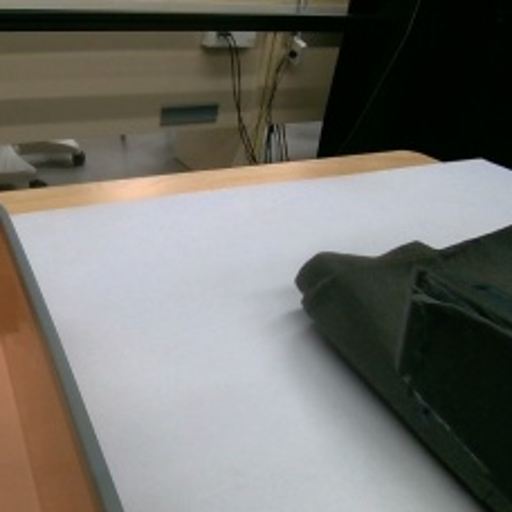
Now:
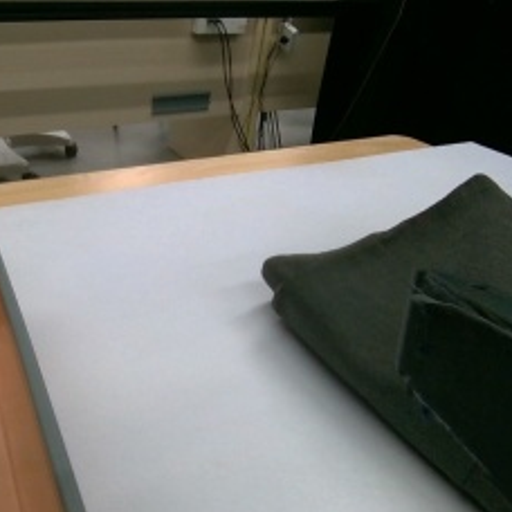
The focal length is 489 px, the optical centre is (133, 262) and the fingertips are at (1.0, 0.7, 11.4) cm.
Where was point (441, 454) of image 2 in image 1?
[451, 458]
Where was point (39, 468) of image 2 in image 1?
[69, 468]
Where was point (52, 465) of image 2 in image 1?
[87, 465]
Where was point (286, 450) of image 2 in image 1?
[308, 457]
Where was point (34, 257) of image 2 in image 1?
[52, 263]
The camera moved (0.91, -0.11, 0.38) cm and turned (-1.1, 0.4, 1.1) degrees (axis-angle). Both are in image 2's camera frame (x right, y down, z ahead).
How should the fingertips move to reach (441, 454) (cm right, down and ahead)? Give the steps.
Match in image 1: (451, 458)
Lens distortion: too large to triangulate
Depth by eye ≈ 21.8 cm
Right of the camera ≈ 13.9 cm
Down from the camera ≈ 8.7 cm
From the fingertips = (right, down, depth) − fingertips = (13.9, 8.7, 21.8) − (1.0, 0.7, 11.4) = (12.9, 8.0, 10.4) cm
Between the fingers? no
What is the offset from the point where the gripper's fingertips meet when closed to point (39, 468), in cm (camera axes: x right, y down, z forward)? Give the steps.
Match in image 1: (69, 468)
Lens distortion: small
Without the rotation = (69, 468) rotated by (1.1, -0.4, -1.1) degrees = (70, 458)
Shift in x = 70 − 39 = 31 px
Pixels from centre = 70 − 133 = -63 px
Depth = (focal length × move right − pixels from centre × move ahead) / shift = (489 × 0.91 − (-63) × 0.38) / 31 = (444.99 − (-23.94)) / 31 = 468.93 / 31 = 15.1 cm
Right of the camera = (x − centre x) × depth / focal length = (39 − 133) × 15.1 / 489 = -2.9 cm
Down from the camera = (y − centre y) × depth / focal length = (468 − 262) × 15.1 / 489 = 6.4 cm
From the fingertips = (right, down, depth) − fingertips = (-2.9, 6.4, 15.1) − (1.0, 0.7, 11.4) = (-3.9, 5.7, 3.7) cm
Between the fingers? no
